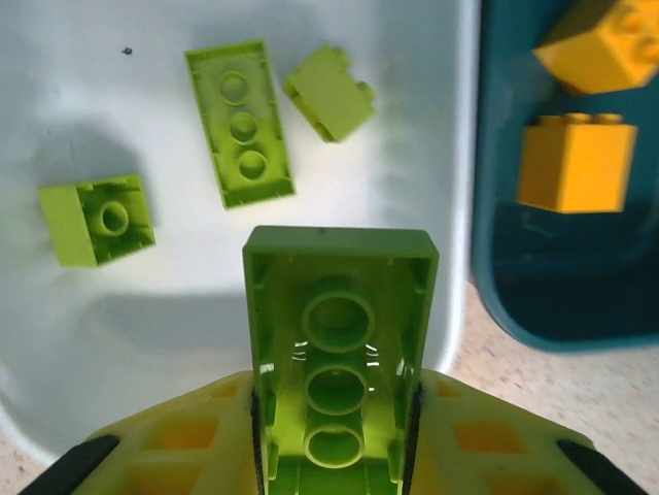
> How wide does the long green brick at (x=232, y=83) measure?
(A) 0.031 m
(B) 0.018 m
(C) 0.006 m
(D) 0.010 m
A
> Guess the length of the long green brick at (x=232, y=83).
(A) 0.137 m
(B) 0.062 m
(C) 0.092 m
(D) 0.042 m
B
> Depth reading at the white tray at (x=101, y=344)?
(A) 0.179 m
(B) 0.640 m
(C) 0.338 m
A
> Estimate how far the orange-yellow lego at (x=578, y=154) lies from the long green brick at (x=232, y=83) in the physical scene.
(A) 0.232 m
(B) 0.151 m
B
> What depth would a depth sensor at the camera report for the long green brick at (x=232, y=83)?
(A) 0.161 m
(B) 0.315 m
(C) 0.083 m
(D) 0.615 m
A
